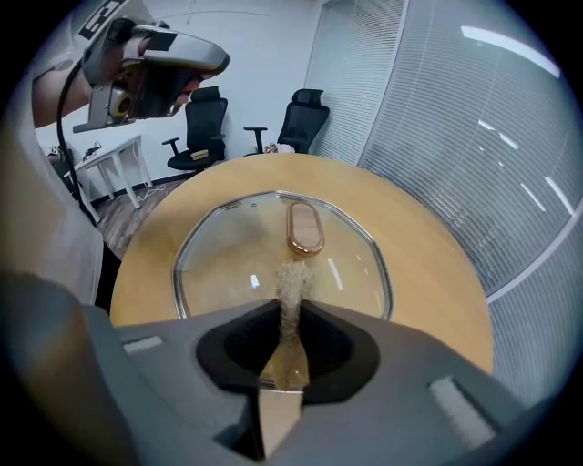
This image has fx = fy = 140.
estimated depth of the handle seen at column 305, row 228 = 14cm
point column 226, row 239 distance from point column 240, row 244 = 2cm
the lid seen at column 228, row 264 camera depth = 17cm
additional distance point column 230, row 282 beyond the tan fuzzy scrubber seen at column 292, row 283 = 5cm
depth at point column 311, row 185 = 37cm
